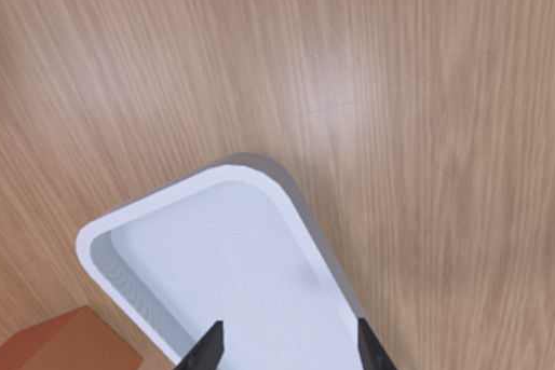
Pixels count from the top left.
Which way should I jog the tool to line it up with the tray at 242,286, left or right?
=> Left, as far as I can tell.
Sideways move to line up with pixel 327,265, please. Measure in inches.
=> Roughly 0.7 in right for pixel 327,265.
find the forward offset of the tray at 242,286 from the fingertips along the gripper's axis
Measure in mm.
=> About 39 mm.
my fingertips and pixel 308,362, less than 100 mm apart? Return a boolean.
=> True
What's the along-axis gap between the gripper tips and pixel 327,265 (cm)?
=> Estimated 0.8 cm.
